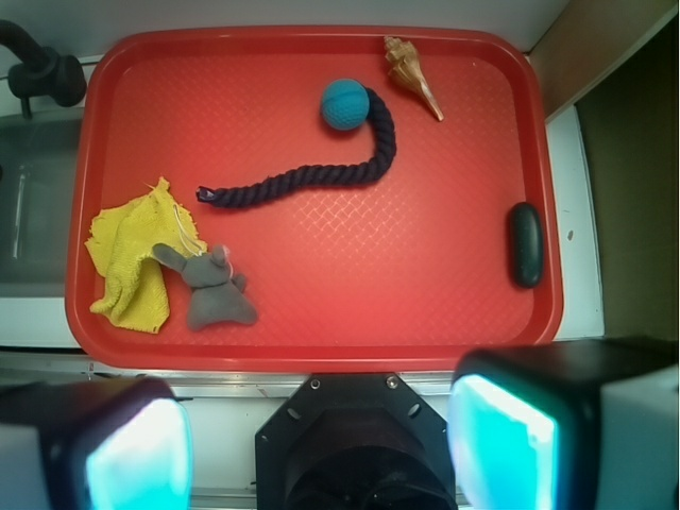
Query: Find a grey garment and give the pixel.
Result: grey garment not found
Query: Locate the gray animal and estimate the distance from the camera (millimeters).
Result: (211, 288), 259 millimetres
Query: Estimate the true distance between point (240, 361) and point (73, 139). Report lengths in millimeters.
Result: 257
